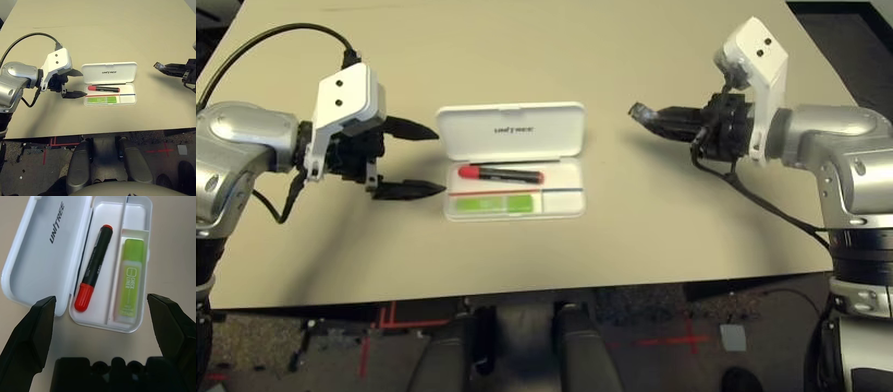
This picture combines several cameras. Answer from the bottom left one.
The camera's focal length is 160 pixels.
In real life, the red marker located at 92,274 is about 11.9 centimeters long.
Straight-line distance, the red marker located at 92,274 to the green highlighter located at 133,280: 5.1 centimeters.
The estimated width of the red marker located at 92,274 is 1.6 centimeters.
